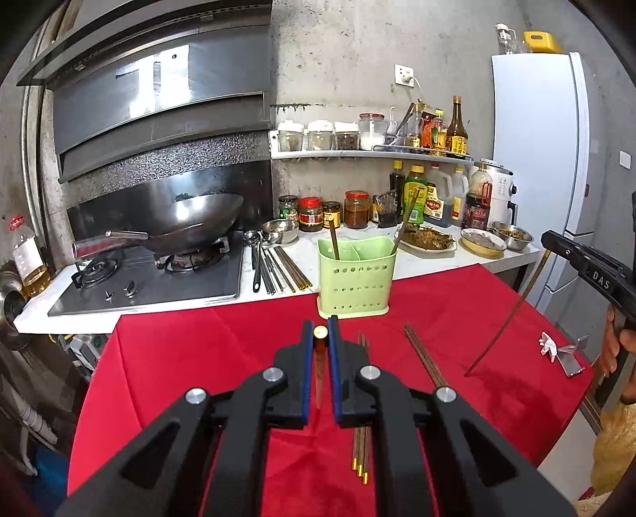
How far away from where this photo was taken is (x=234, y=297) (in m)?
0.530

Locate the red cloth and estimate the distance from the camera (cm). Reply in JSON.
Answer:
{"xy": [191, 358], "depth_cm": 37.1}

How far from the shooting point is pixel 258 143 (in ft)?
2.448

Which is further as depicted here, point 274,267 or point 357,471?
point 274,267

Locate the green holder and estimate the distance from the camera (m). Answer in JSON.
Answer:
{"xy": [356, 284], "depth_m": 0.438}

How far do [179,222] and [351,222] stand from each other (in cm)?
60.9

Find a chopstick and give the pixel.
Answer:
(319, 370)

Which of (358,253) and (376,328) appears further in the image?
(358,253)

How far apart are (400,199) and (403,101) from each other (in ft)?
1.347

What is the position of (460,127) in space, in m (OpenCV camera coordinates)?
(0.568, -0.562, 0.736)

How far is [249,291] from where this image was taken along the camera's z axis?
1.837 ft

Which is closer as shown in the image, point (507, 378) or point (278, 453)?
point (278, 453)

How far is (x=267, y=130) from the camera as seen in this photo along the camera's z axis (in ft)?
2.365

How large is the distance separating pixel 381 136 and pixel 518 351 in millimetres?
746

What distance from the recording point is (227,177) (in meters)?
0.775

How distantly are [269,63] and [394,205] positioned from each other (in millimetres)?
693

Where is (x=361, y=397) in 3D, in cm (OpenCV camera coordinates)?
(1.4, 4.2, 7.1)

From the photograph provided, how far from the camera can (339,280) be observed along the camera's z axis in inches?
16.93

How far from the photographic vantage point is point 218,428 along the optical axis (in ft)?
0.208

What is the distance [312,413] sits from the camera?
0.974 feet
